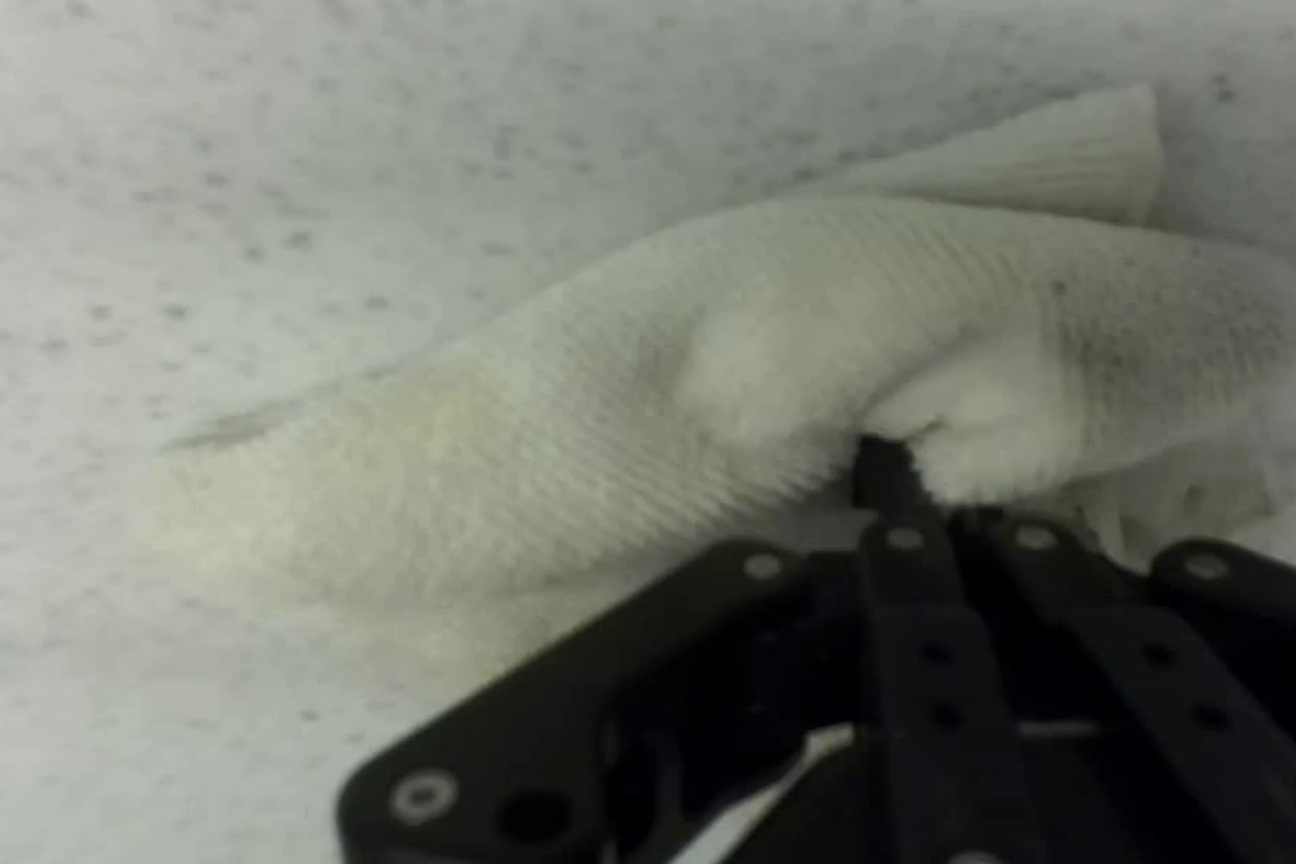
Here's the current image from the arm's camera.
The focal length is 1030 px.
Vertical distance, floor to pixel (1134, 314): 2.1 cm
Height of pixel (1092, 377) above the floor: 2.4 cm
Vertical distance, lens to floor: 14.6 cm
